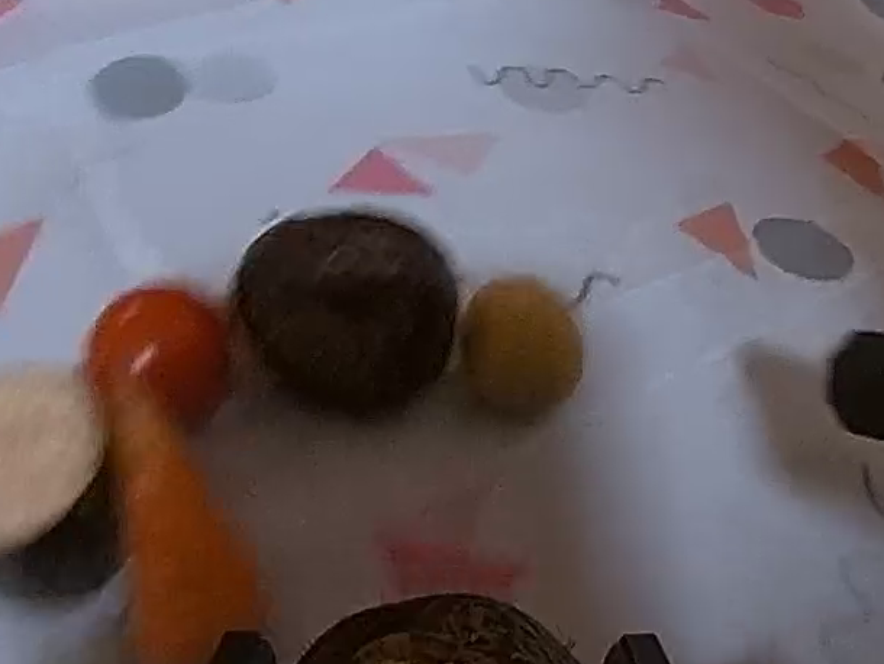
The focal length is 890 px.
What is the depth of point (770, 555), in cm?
16.6
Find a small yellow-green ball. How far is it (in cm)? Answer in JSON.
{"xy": [520, 344], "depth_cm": 17.4}
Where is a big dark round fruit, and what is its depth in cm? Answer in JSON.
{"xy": [347, 315], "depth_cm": 16.1}
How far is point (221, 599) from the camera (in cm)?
13.1
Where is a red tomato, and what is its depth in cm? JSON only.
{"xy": [163, 351], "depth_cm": 15.8}
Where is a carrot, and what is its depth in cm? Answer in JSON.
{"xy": [177, 554], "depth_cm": 13.1}
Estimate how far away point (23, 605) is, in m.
0.140
